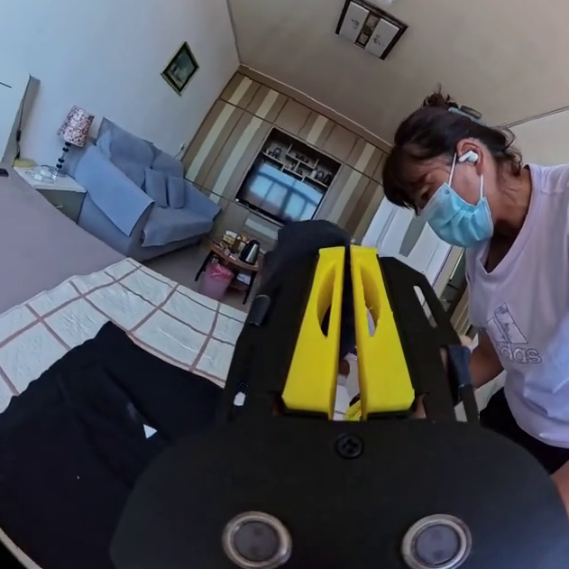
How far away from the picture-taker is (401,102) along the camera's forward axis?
2140mm

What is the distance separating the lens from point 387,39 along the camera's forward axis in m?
1.333

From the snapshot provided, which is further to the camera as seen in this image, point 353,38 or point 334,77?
point 334,77

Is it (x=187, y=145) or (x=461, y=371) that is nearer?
(x=461, y=371)

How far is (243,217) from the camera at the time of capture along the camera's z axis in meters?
3.356

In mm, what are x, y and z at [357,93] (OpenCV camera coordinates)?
(780, -2288, 2383)

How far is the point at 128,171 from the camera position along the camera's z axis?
1.731 meters

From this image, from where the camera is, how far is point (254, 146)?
3.145m

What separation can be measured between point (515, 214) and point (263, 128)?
3.544 metres

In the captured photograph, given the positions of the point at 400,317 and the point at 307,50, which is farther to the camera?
the point at 307,50

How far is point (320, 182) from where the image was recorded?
3.381 m

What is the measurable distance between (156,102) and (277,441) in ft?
9.415

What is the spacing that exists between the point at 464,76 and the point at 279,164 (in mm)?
2560

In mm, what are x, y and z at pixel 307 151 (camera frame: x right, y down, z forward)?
(273, -1871, 3245)

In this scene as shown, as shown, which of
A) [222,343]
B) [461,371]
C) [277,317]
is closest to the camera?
[461,371]

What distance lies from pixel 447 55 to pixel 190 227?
2794mm

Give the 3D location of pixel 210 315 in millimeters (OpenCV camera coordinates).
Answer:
(-249, 104, 844)

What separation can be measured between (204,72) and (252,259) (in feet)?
7.550

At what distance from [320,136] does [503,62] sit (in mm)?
2552

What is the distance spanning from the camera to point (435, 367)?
6.4 centimetres

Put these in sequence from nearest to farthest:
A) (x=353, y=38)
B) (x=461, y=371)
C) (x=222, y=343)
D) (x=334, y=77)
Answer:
(x=461, y=371) < (x=222, y=343) < (x=353, y=38) < (x=334, y=77)

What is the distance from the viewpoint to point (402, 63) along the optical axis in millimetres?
1567

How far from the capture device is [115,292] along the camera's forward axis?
657mm
